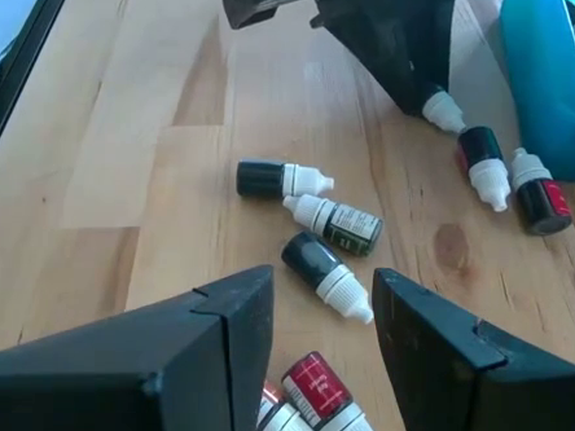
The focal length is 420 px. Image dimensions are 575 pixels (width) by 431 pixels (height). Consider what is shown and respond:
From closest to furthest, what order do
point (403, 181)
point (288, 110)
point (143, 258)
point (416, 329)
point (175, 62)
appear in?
point (416, 329), point (143, 258), point (403, 181), point (288, 110), point (175, 62)

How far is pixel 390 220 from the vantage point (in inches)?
8.42

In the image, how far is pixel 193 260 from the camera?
7.96 inches

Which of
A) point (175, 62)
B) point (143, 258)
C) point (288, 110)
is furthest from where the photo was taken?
point (175, 62)

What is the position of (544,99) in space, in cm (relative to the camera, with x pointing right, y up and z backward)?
(13.2, 6.0, -21.4)

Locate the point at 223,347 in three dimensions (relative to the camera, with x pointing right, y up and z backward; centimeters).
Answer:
(-0.9, -2.0, -6.2)

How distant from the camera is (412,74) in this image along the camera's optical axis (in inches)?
9.37

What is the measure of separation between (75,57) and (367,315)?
0.261 metres

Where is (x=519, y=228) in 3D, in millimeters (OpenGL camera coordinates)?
(117, -6, -210)

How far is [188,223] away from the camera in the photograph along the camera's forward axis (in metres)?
0.214

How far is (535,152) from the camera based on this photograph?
225mm

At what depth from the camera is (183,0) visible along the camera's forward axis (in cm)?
32.8

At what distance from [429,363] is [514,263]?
0.498 ft

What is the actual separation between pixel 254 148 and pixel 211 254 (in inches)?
2.79

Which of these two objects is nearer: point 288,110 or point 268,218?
point 268,218

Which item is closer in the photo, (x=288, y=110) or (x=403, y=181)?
(x=403, y=181)

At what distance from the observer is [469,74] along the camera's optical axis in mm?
276

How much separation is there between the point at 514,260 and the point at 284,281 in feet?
0.364

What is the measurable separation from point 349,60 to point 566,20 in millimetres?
127

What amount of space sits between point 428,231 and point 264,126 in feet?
0.366

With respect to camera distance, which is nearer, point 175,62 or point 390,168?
point 390,168

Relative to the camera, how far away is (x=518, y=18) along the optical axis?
0.265m

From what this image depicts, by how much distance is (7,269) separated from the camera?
0.200 metres
